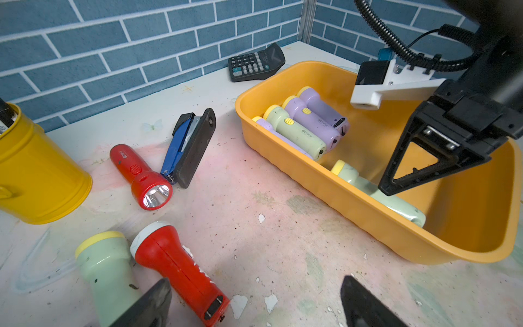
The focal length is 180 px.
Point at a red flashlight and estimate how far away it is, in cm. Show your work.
Pixel: (178, 269)
Edge pixels: (140, 231), (225, 310)
Apparent span = sqrt((225 - 140)^2 + (310 - 231)^2) = 116 px
True span: about 11.7 cm
Depth = focal length * true span / apparent span = 180 * 11.7 / 116 = 18.2 cm
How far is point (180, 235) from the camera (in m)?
0.245
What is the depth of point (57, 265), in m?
0.223
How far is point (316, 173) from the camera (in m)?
0.230
